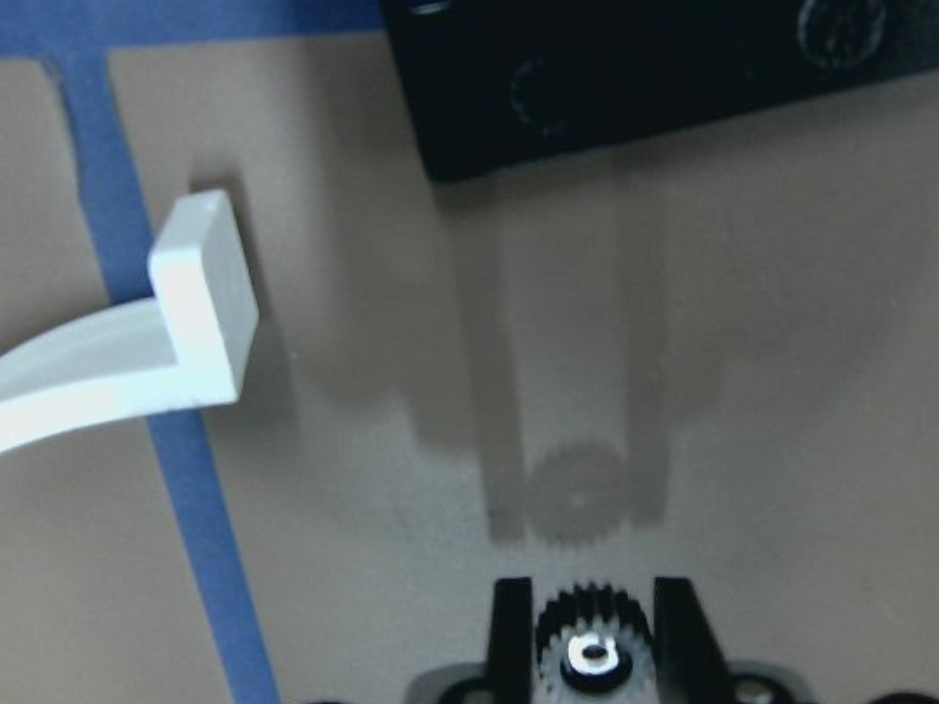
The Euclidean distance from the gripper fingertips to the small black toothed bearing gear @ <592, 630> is 15 mm.
